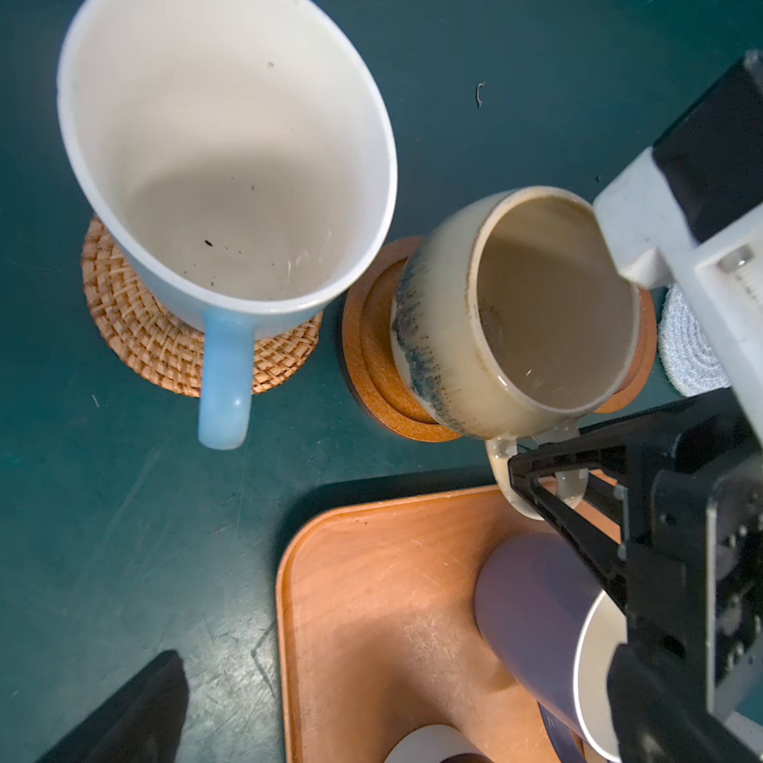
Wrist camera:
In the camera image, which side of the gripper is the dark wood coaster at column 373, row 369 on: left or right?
left

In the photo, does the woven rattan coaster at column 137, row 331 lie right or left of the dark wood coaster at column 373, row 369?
left

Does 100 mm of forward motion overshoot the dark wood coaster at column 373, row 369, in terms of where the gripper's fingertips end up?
No

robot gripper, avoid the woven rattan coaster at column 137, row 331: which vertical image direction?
down

